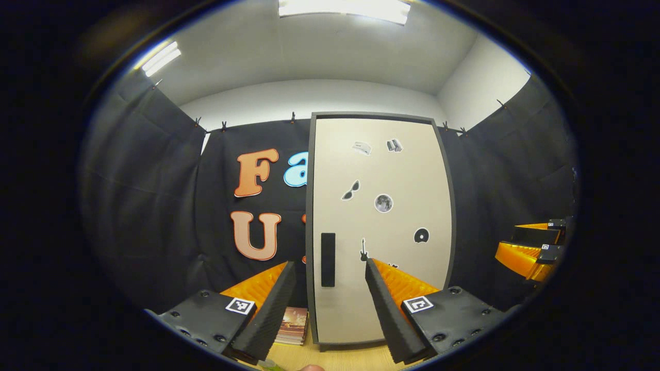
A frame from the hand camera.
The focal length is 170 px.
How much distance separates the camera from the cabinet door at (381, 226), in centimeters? Approximately 34.7 cm
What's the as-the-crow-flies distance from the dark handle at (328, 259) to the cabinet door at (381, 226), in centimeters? Approximately 14.3 cm
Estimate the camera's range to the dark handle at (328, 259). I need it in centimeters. Approximately 31.0 cm
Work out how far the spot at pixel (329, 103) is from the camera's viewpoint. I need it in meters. Approximately 1.678 m
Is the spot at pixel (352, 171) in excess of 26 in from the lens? No
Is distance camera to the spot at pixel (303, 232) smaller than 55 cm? No
